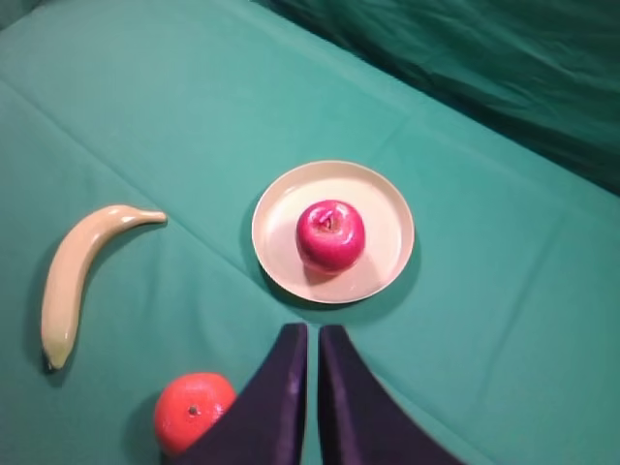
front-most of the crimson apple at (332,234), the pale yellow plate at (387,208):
crimson apple
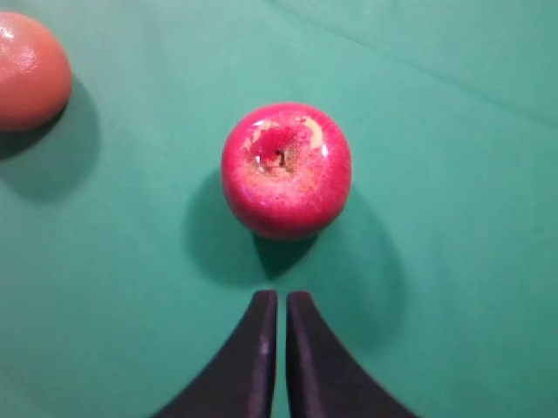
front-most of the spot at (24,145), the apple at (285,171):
apple at (285,171)
